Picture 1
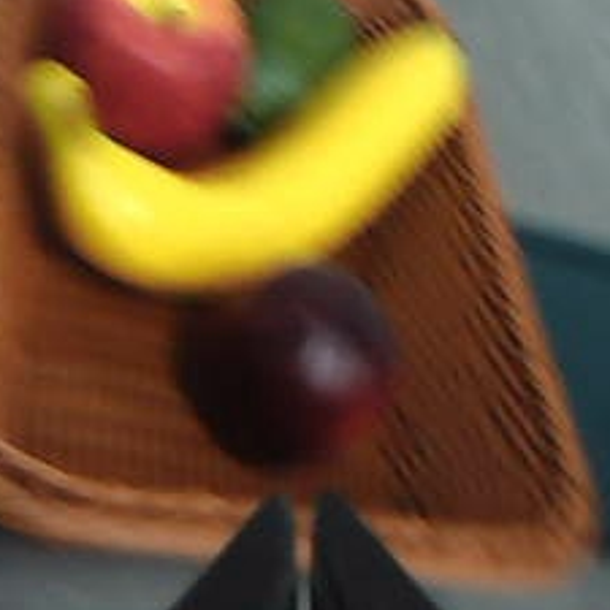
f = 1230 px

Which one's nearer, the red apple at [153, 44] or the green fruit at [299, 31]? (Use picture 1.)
The red apple.
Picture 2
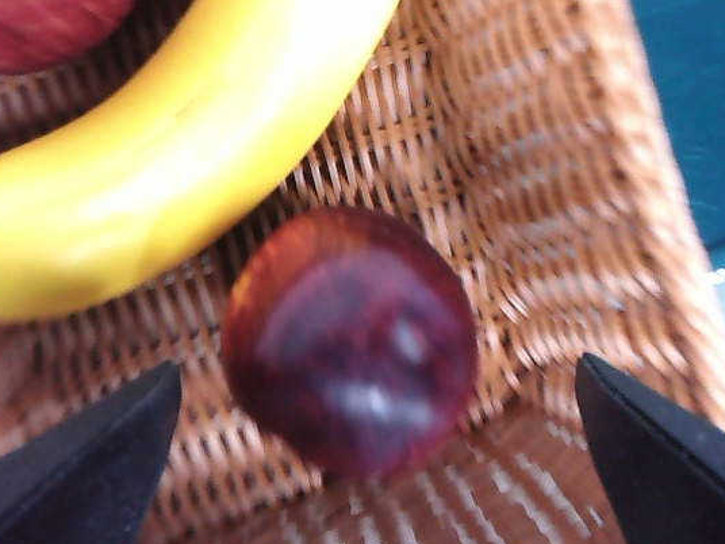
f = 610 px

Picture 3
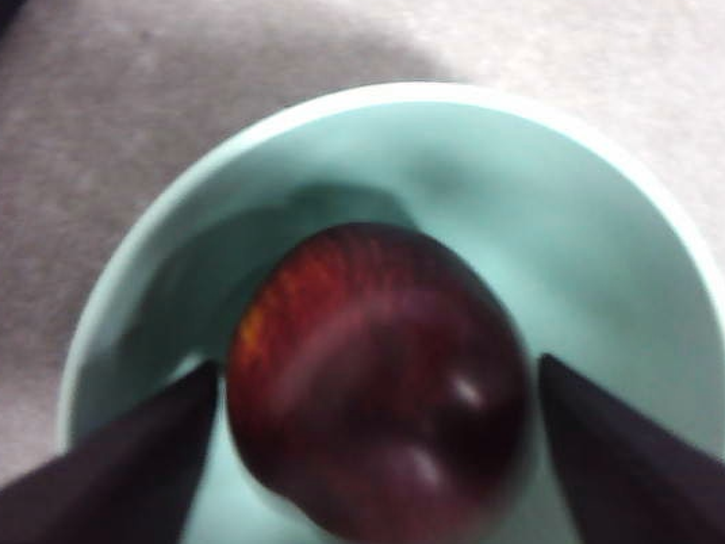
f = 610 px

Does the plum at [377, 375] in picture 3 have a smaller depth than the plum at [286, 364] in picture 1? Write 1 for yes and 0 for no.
1
